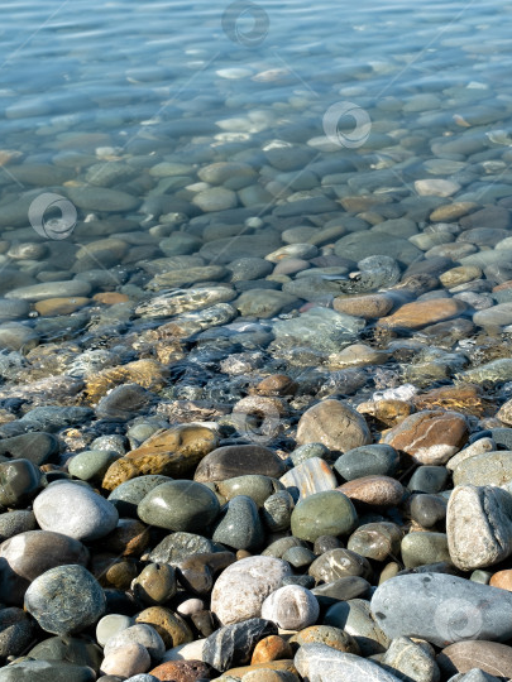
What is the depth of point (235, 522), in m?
3.46
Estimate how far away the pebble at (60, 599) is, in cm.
290.6
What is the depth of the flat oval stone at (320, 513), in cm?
343.9
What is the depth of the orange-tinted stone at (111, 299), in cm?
614.1
